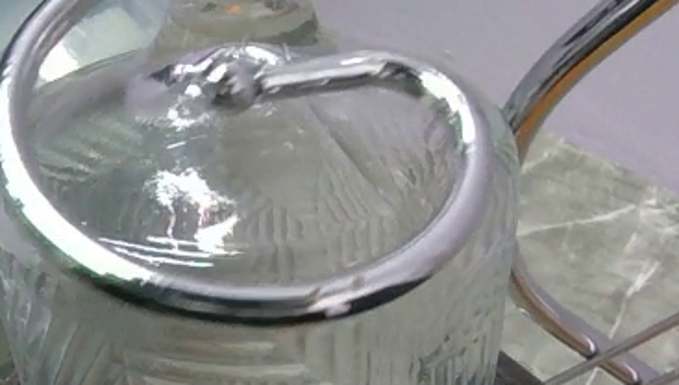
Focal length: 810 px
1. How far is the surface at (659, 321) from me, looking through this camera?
448 millimetres.
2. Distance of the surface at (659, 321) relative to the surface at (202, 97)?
415 millimetres.
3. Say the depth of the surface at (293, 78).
92 millimetres.
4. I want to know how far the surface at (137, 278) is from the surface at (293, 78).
30 millimetres.
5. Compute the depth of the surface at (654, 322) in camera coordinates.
448 millimetres.
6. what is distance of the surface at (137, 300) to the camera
77 millimetres.
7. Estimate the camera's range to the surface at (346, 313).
80 millimetres.
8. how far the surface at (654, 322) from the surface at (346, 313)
411 millimetres.
